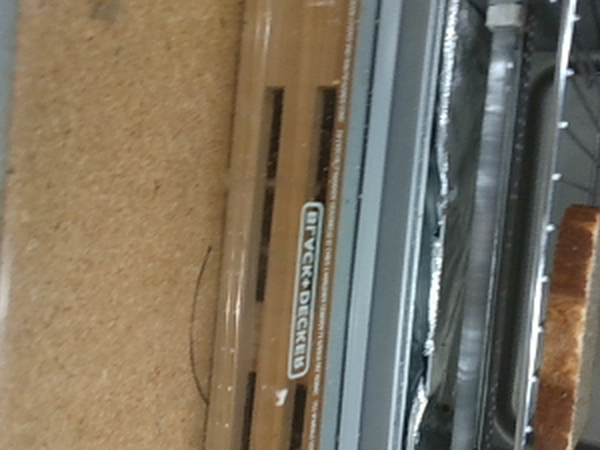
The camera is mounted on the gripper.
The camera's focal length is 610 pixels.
what is distance of the point at (77, 417) to the camera
21.1 cm
distance camera the point at (497, 189)
33.2 cm
Find the distance between the point at (77, 417) and the point at (29, 375).
2.7 cm
Which is farther out, the point at (527, 347) or the point at (191, 399)?
the point at (191, 399)
Depth of the point at (29, 375) from the viewer?
19.3 cm
Q: distance between the point at (527, 347) and the point at (153, 249)?
14.1 cm
